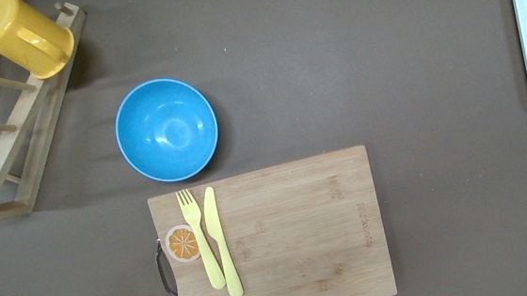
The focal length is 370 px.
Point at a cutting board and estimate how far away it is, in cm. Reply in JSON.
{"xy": [291, 238], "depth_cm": 54.4}
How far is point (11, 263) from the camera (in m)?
0.552
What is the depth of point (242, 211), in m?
0.537
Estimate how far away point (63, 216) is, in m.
0.544
